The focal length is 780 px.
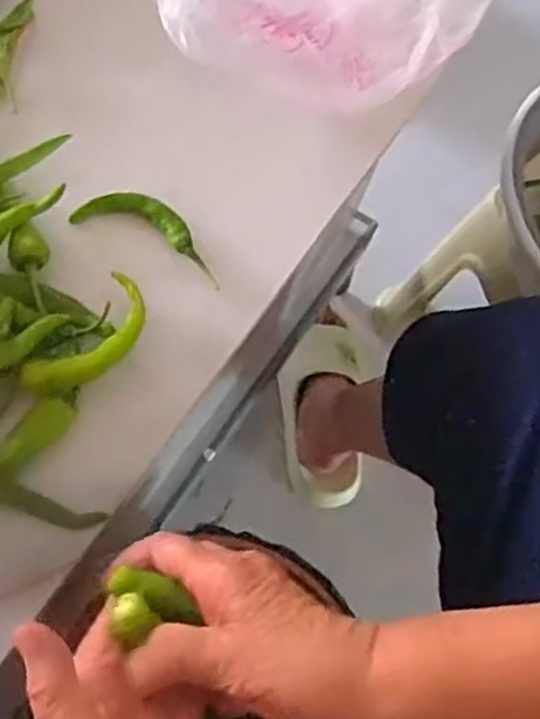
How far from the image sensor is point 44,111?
0.578 metres

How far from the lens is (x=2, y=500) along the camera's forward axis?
15.74 inches

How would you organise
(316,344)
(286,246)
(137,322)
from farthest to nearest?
(316,344)
(286,246)
(137,322)

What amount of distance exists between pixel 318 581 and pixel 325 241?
394 millimetres

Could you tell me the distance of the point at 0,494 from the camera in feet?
1.312

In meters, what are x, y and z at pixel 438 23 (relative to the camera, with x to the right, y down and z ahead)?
(0.110, -0.223, 0.515)

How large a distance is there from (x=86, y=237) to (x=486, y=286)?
0.480m

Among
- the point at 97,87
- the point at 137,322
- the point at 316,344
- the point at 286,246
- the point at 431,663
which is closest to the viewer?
the point at 431,663

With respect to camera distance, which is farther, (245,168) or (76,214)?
(245,168)

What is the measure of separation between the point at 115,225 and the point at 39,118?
15.9cm

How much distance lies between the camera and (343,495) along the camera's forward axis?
0.942 metres

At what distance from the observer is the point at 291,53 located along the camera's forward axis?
0.513m

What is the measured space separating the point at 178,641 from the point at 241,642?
2.9 cm

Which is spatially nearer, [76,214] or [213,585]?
[213,585]

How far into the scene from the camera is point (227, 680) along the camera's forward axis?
13.51 inches

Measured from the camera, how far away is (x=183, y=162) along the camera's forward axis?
1.817ft

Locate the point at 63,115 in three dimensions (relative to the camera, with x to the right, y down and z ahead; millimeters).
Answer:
(-159, -189, 574)

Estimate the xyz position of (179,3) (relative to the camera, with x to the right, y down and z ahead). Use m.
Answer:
(-0.056, -0.222, 0.465)

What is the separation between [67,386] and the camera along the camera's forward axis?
1.394 ft

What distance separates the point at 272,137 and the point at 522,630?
33.9 centimetres

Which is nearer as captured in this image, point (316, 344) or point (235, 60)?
point (235, 60)

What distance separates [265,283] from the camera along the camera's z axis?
0.506 metres

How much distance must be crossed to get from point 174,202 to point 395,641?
1.067 ft
